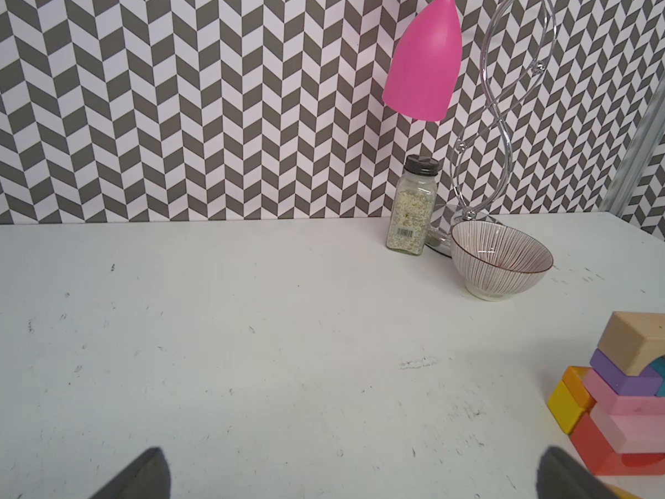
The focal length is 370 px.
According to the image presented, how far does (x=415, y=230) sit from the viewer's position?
48.0 centimetres

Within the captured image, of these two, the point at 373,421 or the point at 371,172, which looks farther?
the point at 371,172

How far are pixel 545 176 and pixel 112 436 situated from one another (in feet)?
2.52

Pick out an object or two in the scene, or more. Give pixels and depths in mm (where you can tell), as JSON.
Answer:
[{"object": "ribbed bowl", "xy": [500, 259]}, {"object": "wood block tower", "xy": [635, 409], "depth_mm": 247}, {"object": "spice jar", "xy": [412, 212], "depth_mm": 470}]

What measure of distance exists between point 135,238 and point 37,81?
184 millimetres

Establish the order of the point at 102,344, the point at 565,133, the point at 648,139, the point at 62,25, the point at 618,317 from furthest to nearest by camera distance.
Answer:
the point at 648,139
the point at 565,133
the point at 62,25
the point at 102,344
the point at 618,317

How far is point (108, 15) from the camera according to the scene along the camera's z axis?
1.354 ft

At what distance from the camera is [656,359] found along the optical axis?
0.23 metres

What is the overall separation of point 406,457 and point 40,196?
503 millimetres

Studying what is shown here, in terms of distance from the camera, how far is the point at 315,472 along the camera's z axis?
242 millimetres

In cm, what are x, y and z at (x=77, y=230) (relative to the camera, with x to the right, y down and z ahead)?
(-30.5, -1.9, 45.9)

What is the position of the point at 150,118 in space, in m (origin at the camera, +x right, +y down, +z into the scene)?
(-0.221, -0.149, 0.468)

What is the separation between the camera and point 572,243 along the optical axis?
59.9cm

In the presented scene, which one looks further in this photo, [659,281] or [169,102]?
[659,281]

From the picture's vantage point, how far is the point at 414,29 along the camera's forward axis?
1.342ft

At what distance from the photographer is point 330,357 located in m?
0.33

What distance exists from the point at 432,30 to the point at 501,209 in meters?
0.41

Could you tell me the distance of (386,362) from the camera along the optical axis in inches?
13.01
